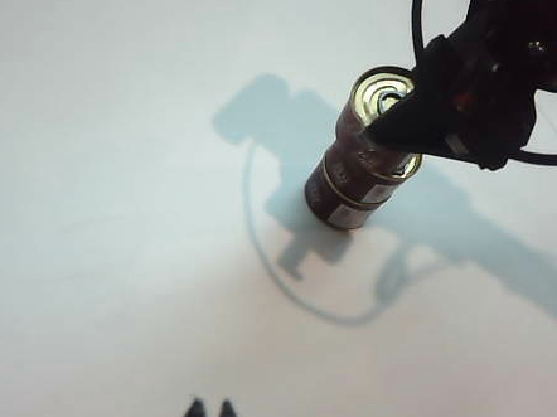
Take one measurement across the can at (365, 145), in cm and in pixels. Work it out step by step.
Real size ≈ 5.5 cm
Endpoints: (335, 131), (416, 170)
Apparent size = sqrt((416 - 335)^2 + (170 - 131)^2) = 90 px
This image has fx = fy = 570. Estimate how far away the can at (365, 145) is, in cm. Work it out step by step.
Distance = focal length * real size / apparent size = 570 * 5.5 / 90 = 34.8 cm
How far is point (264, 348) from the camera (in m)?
0.34
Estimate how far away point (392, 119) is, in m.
0.30
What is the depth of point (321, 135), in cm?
45.1
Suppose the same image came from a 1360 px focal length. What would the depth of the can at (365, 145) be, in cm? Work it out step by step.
Distance = focal length * real size / apparent size = 1360 * 5.5 / 90 = 83.1 cm
